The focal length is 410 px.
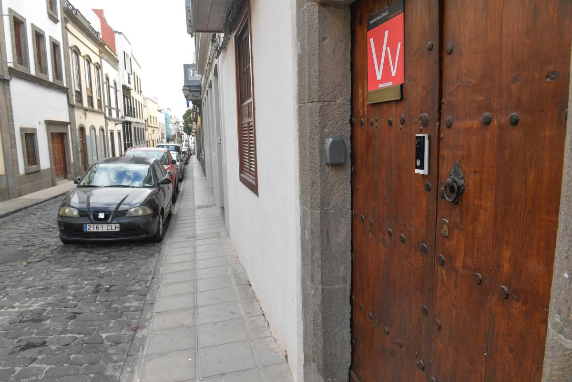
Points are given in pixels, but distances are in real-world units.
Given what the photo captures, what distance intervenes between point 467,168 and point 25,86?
1867 cm

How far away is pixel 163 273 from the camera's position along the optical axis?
5867 mm

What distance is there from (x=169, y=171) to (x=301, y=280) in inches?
483

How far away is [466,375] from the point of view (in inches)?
57.5

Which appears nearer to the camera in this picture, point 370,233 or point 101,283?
point 370,233

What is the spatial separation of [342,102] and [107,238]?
243 inches

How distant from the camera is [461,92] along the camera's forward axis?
142 cm

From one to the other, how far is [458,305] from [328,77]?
136 cm

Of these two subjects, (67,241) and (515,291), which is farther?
(67,241)

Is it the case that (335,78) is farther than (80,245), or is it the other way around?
(80,245)

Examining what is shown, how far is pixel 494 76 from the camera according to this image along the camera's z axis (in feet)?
4.14

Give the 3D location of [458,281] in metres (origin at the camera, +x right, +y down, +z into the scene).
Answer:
(0.63, 0.33, 1.48)

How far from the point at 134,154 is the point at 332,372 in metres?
13.6

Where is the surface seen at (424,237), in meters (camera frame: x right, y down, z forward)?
(0.58, 0.19, 1.68)

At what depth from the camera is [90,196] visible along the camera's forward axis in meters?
7.48

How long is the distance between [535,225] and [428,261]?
57 centimetres

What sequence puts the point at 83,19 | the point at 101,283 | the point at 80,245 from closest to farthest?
the point at 101,283 → the point at 80,245 → the point at 83,19

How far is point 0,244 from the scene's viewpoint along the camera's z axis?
303 inches

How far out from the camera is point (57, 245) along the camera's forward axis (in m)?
7.55

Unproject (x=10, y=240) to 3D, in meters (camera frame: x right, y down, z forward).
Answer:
(-5.49, 0.98, 8.08)

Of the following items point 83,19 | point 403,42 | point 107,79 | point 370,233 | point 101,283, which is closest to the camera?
point 403,42

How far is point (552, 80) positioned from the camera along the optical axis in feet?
3.52

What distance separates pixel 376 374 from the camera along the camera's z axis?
220 centimetres
